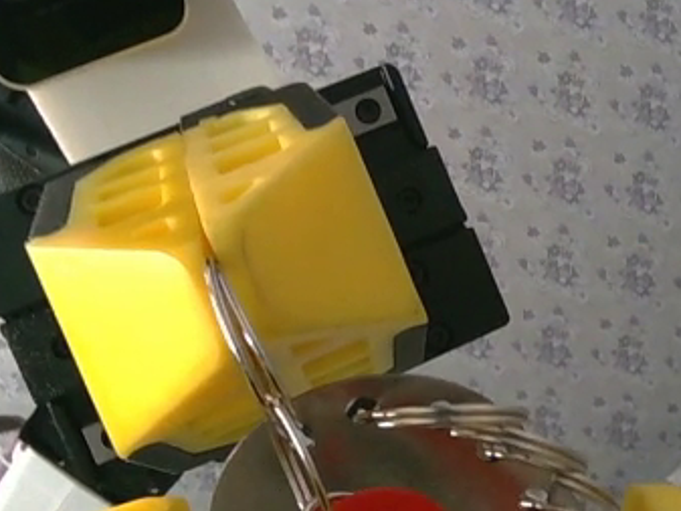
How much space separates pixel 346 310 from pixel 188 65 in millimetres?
96

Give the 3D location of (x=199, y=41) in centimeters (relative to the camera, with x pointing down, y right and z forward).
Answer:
(-4.8, -3.2, 17.8)

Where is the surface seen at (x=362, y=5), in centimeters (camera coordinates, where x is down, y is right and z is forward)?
(-23.8, 2.2, 74.1)

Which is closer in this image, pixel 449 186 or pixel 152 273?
pixel 152 273

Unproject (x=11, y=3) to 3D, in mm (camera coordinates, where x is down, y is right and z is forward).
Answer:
(-52, -67, 163)

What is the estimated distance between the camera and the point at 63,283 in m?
0.111

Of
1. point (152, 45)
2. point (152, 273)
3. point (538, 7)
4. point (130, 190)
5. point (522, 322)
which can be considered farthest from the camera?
point (522, 322)

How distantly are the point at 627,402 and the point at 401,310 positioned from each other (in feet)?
2.625

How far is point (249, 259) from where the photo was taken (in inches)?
3.80

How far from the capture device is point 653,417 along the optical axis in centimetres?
84.5

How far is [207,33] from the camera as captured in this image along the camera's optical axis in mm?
178

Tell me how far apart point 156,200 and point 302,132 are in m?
0.024

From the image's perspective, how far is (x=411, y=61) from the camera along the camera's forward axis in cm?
75.4

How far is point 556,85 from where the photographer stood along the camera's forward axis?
76.7cm

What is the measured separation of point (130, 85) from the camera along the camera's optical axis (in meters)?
0.177

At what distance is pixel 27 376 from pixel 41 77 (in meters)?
0.064

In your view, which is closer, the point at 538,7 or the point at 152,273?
the point at 152,273

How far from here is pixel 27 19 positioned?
0.542 feet

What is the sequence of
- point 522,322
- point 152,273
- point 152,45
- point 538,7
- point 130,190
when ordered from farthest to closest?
point 522,322 > point 538,7 > point 152,45 > point 130,190 > point 152,273

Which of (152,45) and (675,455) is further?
(675,455)

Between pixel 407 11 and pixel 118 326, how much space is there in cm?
69.0

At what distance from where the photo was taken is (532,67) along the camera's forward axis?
76.2cm
